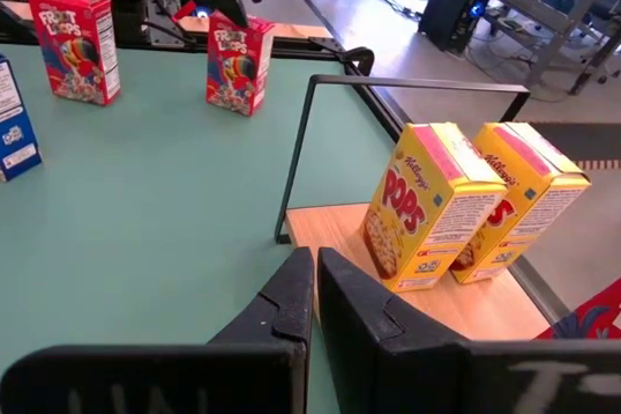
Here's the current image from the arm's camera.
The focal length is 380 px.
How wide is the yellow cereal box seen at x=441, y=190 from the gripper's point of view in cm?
7.7 cm

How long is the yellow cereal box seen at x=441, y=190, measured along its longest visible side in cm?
12.4 cm

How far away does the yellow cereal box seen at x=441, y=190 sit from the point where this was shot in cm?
23.8 cm

